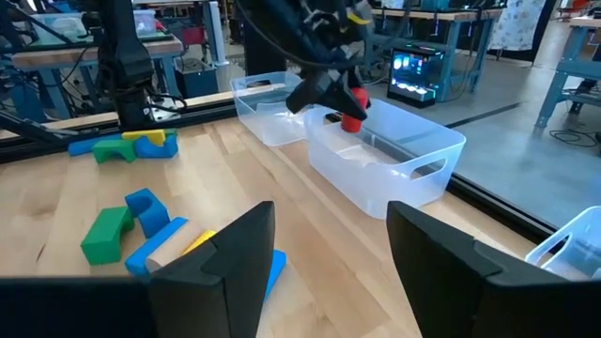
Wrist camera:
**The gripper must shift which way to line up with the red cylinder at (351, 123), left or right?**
Right

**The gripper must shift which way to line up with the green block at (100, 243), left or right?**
Left

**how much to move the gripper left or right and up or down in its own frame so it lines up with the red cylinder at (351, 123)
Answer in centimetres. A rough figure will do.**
6 cm to the right / 4 cm down

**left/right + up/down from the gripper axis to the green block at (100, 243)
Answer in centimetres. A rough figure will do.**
22 cm to the left / 13 cm down

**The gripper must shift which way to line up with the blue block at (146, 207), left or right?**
Left

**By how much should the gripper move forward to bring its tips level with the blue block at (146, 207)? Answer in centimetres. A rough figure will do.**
23 cm

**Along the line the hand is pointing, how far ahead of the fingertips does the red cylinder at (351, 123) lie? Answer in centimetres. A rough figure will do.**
33 cm

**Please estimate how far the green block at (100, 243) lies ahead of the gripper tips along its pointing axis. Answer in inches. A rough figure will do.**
7 in

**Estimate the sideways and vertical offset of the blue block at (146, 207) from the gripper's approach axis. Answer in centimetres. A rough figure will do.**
20 cm to the left / 12 cm down

